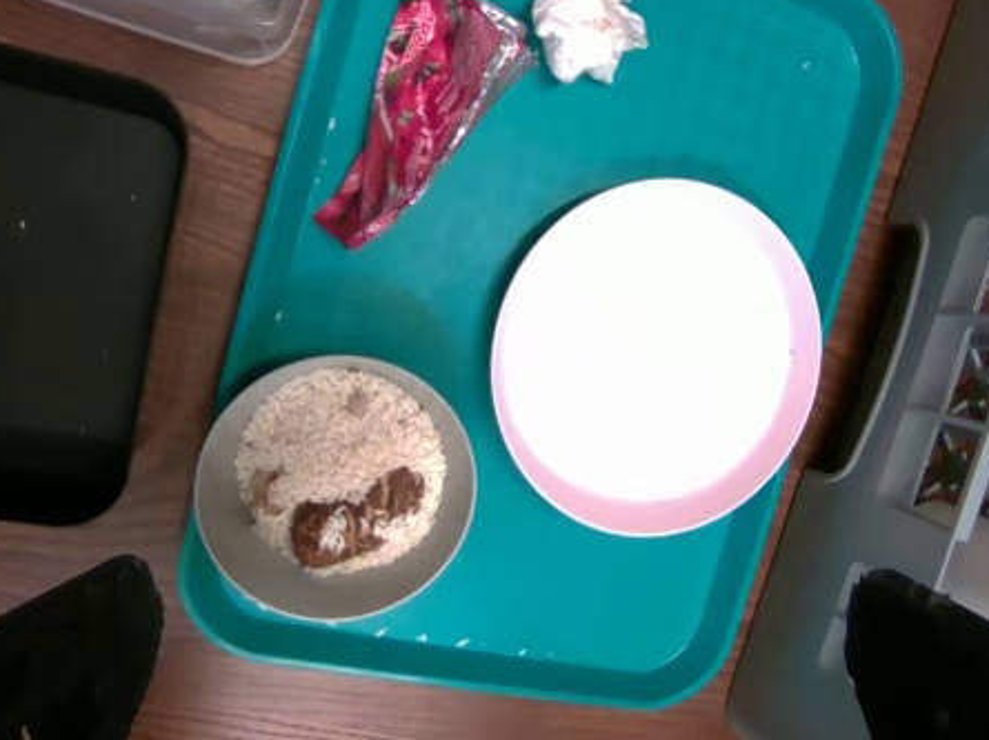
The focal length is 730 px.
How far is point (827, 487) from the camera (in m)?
0.412
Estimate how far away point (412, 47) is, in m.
0.330
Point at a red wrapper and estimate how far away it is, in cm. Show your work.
Location: (456, 54)
Edge pixels: (316, 219), (484, 3)
Size in pixels = √((484 - 316)² + (219 - 3)²) = 274 px
True size ≈ 12.4 cm
Depth = focal length × true size / size in pixels = 730 × 12.4 / 274 = 33.0 cm
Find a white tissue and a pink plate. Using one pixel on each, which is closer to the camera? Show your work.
White tissue: at (590, 27), depth ≈ 33.8 cm
Pink plate: at (654, 358), depth ≈ 38.9 cm
Compare the depths: 33.8 < 38.9
Closer: white tissue
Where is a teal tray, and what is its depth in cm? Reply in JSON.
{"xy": [572, 614], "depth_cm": 40.1}
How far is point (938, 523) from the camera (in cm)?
34.9
